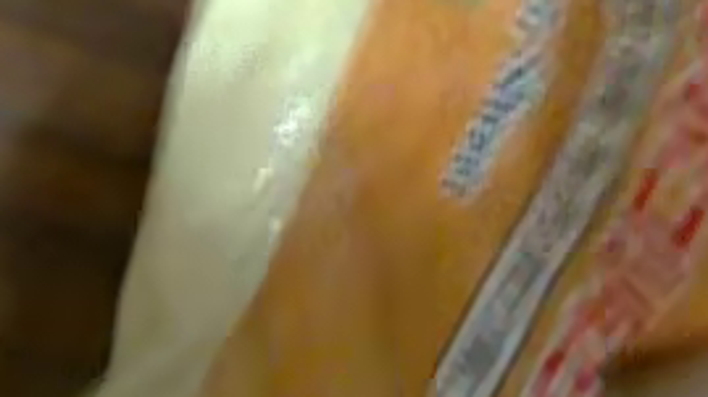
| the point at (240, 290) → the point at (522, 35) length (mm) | 36 |
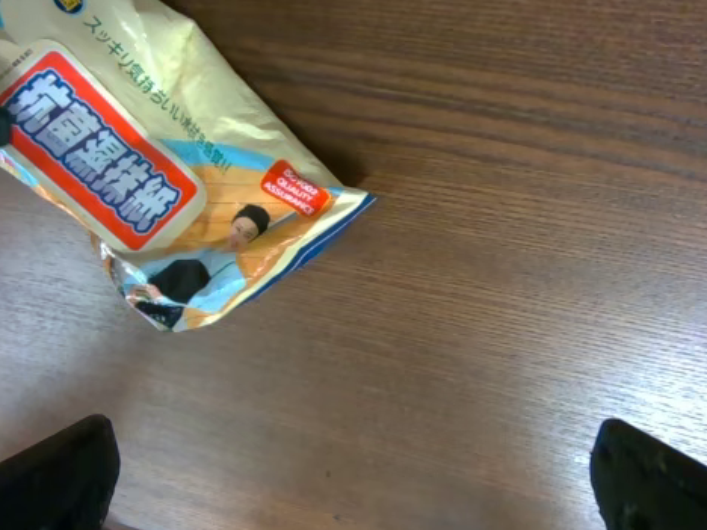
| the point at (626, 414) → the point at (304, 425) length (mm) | 173 |
